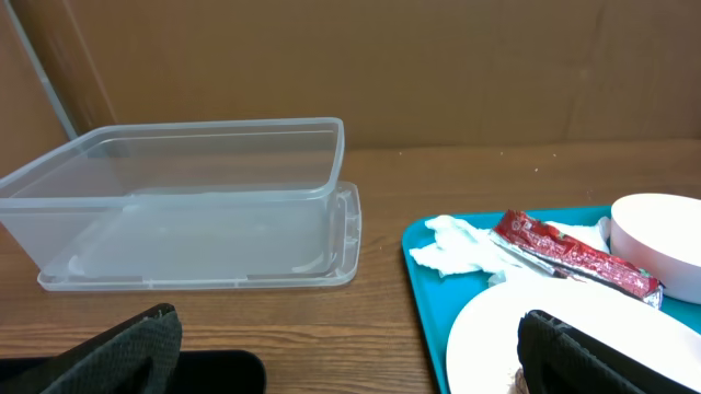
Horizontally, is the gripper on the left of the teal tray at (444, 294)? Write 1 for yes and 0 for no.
1
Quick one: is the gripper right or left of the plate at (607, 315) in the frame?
Left
